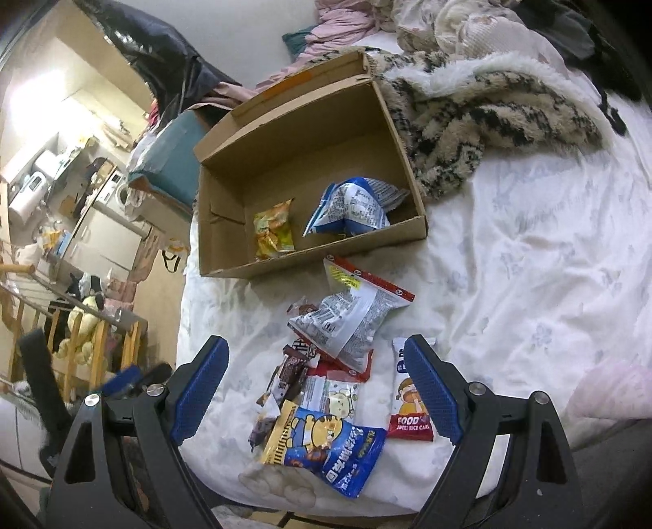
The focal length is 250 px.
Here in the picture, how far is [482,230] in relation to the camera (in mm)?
232

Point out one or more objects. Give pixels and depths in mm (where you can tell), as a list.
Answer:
- brown chocolate bar (291, 372): 261 mm
- open cardboard box (307, 256)
- blue tiger-print pack (326, 452): 179 mm
- bed (529, 252): 194 mm
- blue-and-white bag (350, 207): 265 mm
- striped fuzzy blanket (468, 121): 231 mm

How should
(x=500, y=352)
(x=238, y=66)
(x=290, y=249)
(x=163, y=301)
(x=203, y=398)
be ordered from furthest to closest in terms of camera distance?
(x=163, y=301)
(x=238, y=66)
(x=290, y=249)
(x=500, y=352)
(x=203, y=398)

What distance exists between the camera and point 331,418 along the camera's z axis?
0.691 ft

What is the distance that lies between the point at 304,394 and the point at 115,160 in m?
3.36

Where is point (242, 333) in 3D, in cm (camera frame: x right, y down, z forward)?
(-10.7, 9.2, 34.8)

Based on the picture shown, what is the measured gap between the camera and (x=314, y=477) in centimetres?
20.0

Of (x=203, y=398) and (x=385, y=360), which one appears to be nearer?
(x=203, y=398)

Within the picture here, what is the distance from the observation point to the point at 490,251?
22.1 cm

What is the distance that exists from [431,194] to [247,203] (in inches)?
11.90

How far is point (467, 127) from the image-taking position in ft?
0.78

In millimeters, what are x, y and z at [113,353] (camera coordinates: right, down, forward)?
(-1494, 612, 1330)

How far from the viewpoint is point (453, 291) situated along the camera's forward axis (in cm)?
22.9

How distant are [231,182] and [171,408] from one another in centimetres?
40.7

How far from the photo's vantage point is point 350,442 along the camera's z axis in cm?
18.5

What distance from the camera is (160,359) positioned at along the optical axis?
1256 millimetres

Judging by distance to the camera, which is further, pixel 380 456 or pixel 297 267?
pixel 297 267

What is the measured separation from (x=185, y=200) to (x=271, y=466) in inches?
26.46
